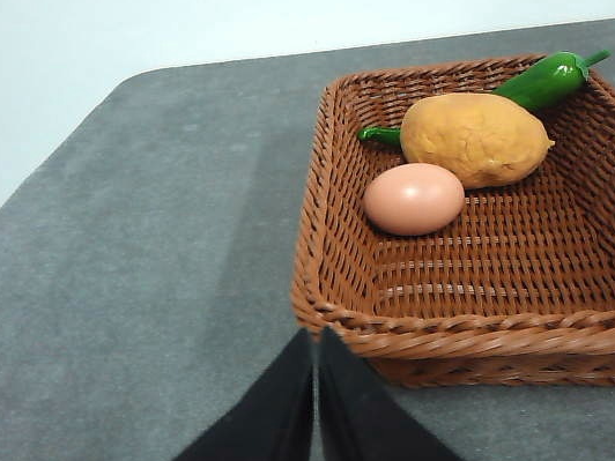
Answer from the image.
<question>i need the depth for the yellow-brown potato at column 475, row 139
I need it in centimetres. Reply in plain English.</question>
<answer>The camera sees the yellow-brown potato at column 475, row 139 at a depth of 32.1 centimetres.</answer>
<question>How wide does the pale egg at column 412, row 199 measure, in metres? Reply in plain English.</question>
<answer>The pale egg at column 412, row 199 has a width of 0.060 metres.</answer>
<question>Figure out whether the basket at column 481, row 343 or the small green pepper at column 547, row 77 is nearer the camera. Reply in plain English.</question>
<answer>Between the small green pepper at column 547, row 77 and the basket at column 481, row 343, the one more in the foreground is the basket.</answer>
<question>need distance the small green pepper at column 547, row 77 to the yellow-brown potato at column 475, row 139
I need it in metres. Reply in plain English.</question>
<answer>Measured point to point, the small green pepper at column 547, row 77 and the yellow-brown potato at column 475, row 139 are 0.088 metres apart.</answer>
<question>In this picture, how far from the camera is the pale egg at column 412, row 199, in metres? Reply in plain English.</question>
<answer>The camera sees the pale egg at column 412, row 199 at a depth of 0.303 metres.</answer>
